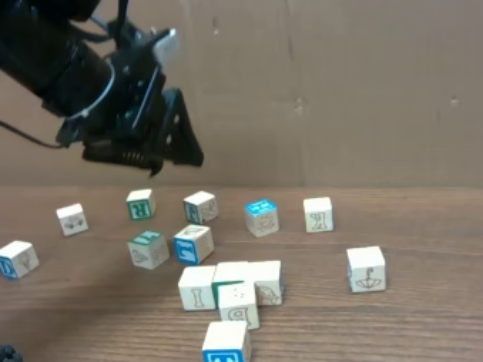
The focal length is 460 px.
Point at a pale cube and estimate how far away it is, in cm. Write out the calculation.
Position in the image: (16, 255)
Endpoints: (0, 269), (33, 250)
Span in pixels = sqrt((33 - 0)^2 + (269 - 250)^2) = 38 px
Physical span: about 4.1 cm
Distance = focal length * physical span / span in pixels = 460 * 4.1 / 38 = 49.6 cm
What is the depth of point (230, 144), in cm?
65.8
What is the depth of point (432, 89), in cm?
54.1
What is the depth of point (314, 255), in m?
0.48
